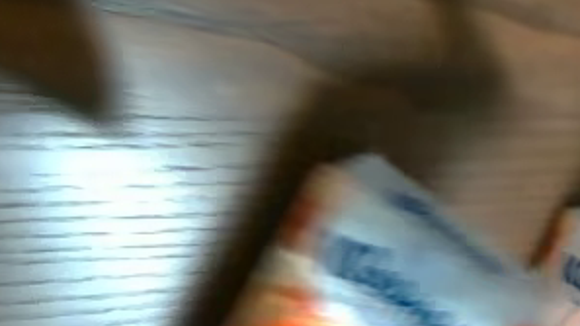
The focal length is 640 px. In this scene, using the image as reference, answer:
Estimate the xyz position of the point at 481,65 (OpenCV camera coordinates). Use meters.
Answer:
(0.040, -0.020, 0.128)

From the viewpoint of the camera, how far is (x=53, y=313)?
0.131 meters

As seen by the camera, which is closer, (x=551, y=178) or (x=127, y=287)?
(x=127, y=287)

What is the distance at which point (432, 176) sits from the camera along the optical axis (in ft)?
0.467

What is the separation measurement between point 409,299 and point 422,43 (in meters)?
0.049

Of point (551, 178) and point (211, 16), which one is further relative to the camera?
point (551, 178)

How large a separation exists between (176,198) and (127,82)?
0.027 m

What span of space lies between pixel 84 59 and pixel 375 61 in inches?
2.03

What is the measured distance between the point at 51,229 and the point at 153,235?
1.8 centimetres

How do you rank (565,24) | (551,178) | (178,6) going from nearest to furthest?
(178,6)
(565,24)
(551,178)

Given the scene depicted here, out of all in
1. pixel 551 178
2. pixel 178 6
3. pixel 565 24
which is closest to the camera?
pixel 178 6

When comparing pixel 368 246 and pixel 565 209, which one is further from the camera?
pixel 565 209

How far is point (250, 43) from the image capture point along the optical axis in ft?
0.361

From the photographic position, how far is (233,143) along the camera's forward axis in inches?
4.76

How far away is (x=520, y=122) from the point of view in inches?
5.54

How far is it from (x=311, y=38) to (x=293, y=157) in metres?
0.026

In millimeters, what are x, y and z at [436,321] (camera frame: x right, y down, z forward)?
(24, 26, 103)

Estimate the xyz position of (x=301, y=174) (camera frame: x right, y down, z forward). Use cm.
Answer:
(0.3, 0.2, 13.0)

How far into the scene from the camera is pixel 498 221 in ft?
0.522

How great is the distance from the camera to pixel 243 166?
0.125 meters

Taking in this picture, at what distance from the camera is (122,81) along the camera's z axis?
0.351 feet

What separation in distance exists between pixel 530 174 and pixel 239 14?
3.41 inches

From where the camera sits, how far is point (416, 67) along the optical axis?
0.405 ft
